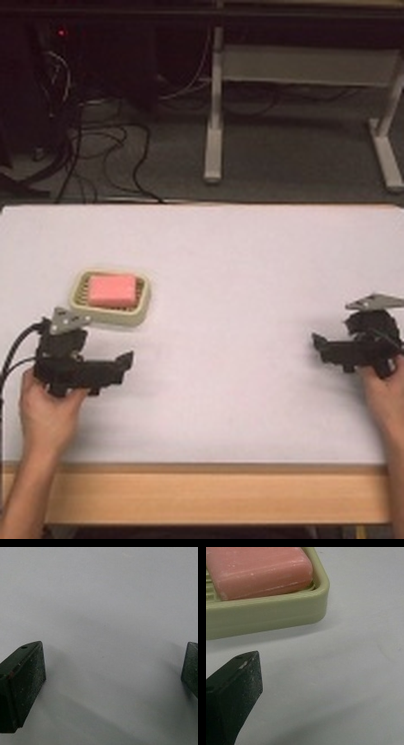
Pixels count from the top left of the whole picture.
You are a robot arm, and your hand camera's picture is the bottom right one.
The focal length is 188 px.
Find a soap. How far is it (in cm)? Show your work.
Pixel: (258, 570)
Edge pixels: (209, 573), (312, 573)
Size in pixels = 312 - 209 = 103 px
Real size ≈ 7.6 cm
Distance from the camera = focal length × real size / size in pixels = 188 × 7.6 / 103 = 13.9 cm
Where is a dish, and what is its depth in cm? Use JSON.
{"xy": [250, 611], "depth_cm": 14.2}
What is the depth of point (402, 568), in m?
0.240
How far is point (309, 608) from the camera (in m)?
0.158
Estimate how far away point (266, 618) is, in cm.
15.2
